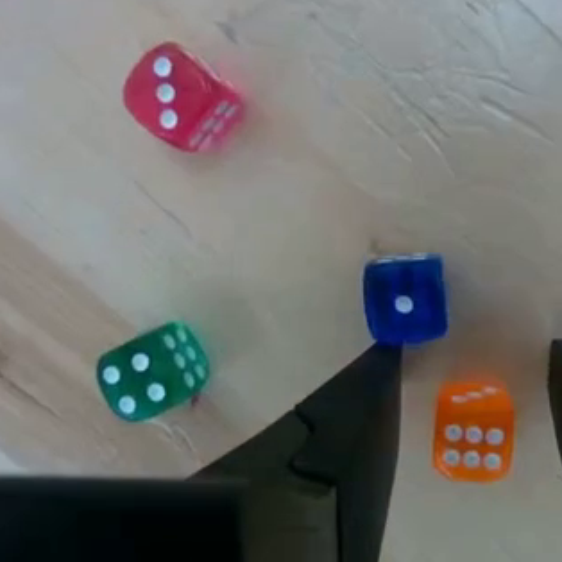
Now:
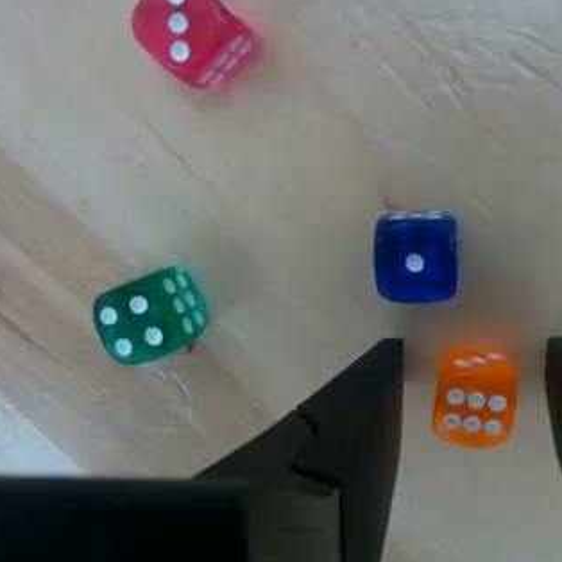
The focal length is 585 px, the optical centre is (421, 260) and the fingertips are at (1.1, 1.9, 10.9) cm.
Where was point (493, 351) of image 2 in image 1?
[489, 385]
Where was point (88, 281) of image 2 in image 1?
[94, 343]
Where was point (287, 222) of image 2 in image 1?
[281, 275]
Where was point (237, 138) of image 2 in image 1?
[228, 197]
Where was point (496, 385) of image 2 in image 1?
[493, 419]
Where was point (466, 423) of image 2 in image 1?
[465, 458]
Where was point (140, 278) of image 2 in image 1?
[141, 336]
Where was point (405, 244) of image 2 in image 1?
[394, 286]
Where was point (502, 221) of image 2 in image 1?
[489, 256]
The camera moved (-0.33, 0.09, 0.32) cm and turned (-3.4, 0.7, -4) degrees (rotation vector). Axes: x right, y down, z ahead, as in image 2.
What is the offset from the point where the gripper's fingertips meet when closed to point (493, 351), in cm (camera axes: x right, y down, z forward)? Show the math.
Same point in image 1: (489, 385)
Lens distortion: small
Without the rotation = (489, 385) rotated by (3.4, -0.7, 4) degrees = (473, 353)
Parallax in x = 473 - 493 = -20 px
Pixels from centre = 473 - 421 = 52 px
Depth = (focal length × move right - pixels from centre × move ahead) / parallax = (585 × (-0.33) - 52 × 0.32) / (-20) = (-193.05 - 16.64) / (-20) = -209.69 / (-20) = 10.5 cm
Right of the camera = (x - centre x) × depth / focal length = (493 - 421) × 10.5 / 585 = 1.3 cm
Down from the camera = (y - centre y) × depth / focal length = (351 - 260) × 10.5 / 585 = 1.6 cm
Offset = (right, down, depth) - fingertips = (1.3, 1.6, 10.5) - (1.1, 1.9, 10.9) = (0.2, -0.3, -0.4) cm
Between the fingers? yes
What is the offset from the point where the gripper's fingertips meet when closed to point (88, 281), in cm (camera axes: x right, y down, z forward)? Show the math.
Same point in image 1: (94, 343)
Lens distortion: small
Without the rotation = (94, 343) rotated by (3.4, -0.7, 4) degrees = (83, 285)
Parallax in x = 83 - 88 = -5 px, too small to triangulate
Depth ≈ 11.1 cm
Right of the camera = (x - centre x) × depth / focal length = (88 - 421) × 11.1 / 585 = -6.3 cm
Down from the camera = (y - centre y) × depth / focal length = (281 - 260) × 11.1 / 585 = 0.4 cm
Offset = (right, down, depth) - fingertips = (-6.3, 0.4, 11.1) - (1.1, 1.9, 10.9) = (-7.4, -1.5, 0.2) cm
Between the fingers? no
